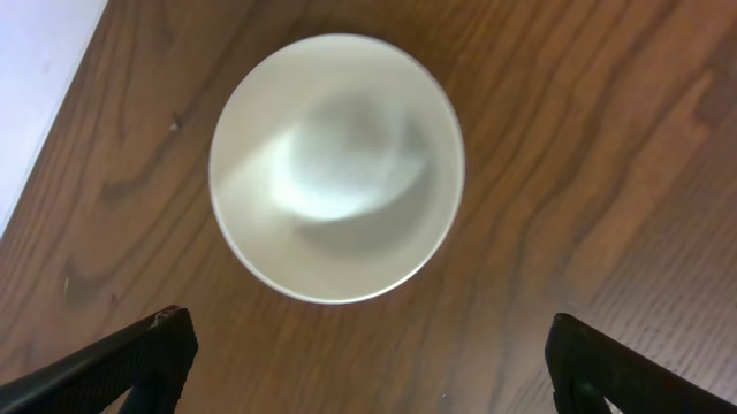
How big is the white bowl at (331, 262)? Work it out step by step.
Real size ≈ 12.0 cm
Opposite edges: (336, 35), (336, 303)
Size in pixels = 303 − 35 = 268 px
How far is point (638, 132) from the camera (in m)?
0.18
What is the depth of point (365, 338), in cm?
21.2
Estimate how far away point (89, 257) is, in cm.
26.1
